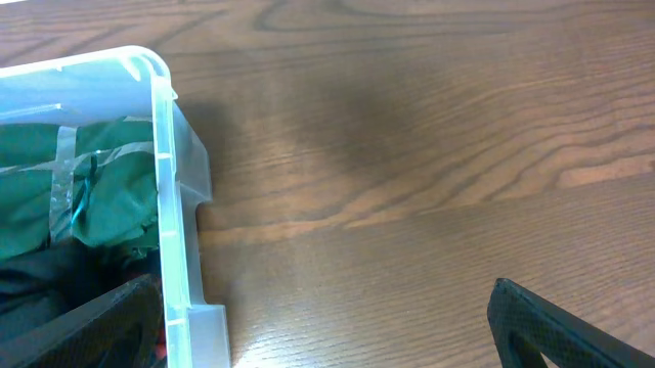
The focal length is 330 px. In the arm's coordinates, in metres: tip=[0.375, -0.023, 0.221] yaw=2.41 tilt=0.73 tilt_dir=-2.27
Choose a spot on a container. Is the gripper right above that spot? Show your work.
Container: at (76, 91)
Going straight down, the gripper lands at: (332, 291)
Offset right in the image ≈ -0.189 m
Offset up in the image ≈ 0.142 m
Image right, in the arm's axes = (cos(yaw), sin(yaw)) = (cos(2.41), sin(2.41)) = (-0.744, 0.668)
Image up, in the arm's axes = (-sin(yaw), cos(yaw)) = (-0.668, -0.744)
Move = offset right · image right + offset up · image up = -0.189 · (-0.744, 0.668) + 0.142 · (-0.668, -0.744) = (0.046, -0.232) m
Goal = tip + move = (0.375, -0.023) + (0.046, -0.232) = (0.421, -0.255) m
Distance to move = √(0.046² + (-0.232)²) = 0.237 m
Lined up (within 0.02 m)? 0.237 ≥ 0.02, so no
